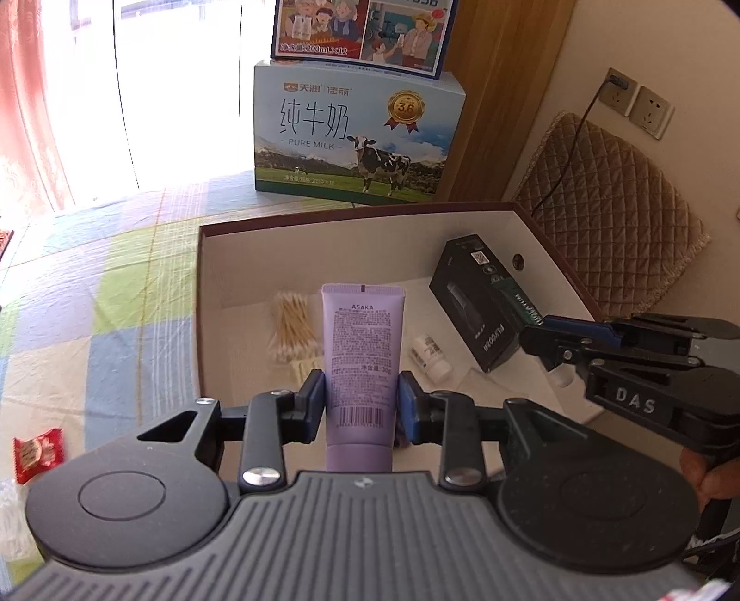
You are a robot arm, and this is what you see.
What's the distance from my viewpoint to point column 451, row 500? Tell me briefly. The camera is 0.054 m from point column 451, row 500.
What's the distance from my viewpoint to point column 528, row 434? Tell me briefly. The camera is 0.074 m from point column 528, row 434.
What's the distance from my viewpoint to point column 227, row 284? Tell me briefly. The camera is 0.333 m from point column 227, row 284.
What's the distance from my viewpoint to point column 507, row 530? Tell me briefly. The camera is 0.045 m from point column 507, row 530.
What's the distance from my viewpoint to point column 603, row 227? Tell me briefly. The camera is 0.574 m from point column 603, row 227.
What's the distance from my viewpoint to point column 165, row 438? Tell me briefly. The camera is 0.076 m from point column 165, row 438.
